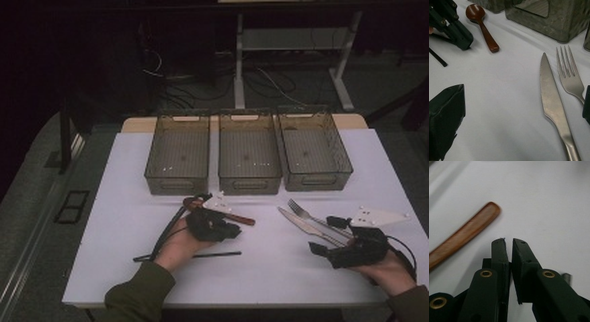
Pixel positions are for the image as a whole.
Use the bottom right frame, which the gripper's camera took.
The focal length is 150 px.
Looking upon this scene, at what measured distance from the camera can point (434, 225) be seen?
0.116 metres

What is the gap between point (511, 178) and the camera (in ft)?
0.526

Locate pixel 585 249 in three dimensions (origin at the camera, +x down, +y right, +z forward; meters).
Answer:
(0.008, 0.068, 0.138)

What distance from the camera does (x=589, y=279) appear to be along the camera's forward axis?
4.93 inches

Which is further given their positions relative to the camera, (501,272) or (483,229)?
(483,229)

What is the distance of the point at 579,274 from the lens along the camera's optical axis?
0.410 ft

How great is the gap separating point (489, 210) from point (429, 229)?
52 millimetres

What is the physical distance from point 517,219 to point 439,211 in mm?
71

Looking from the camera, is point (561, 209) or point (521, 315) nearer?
point (521, 315)

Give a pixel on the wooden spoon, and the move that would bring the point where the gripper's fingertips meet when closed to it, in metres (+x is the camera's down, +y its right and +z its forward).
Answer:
(434,254), offset (0.002, -0.053, -0.014)

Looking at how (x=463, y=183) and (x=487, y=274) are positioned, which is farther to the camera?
(x=463, y=183)

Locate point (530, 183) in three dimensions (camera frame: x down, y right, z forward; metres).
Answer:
(-0.064, 0.022, 0.162)

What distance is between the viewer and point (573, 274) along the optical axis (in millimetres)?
124

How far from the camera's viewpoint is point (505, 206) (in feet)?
0.462

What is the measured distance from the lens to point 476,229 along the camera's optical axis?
11.9 centimetres

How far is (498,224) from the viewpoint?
130 mm

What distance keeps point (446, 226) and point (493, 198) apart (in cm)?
5.3

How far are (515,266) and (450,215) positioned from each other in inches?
3.04
